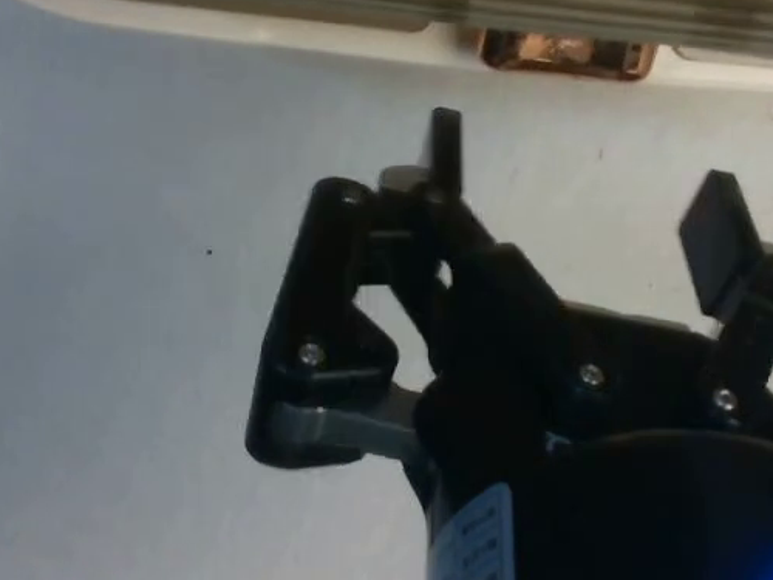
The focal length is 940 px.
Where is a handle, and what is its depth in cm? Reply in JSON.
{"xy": [566, 53], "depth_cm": 37.3}
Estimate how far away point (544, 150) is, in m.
0.403
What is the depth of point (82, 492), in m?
0.458
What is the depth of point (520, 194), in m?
0.411
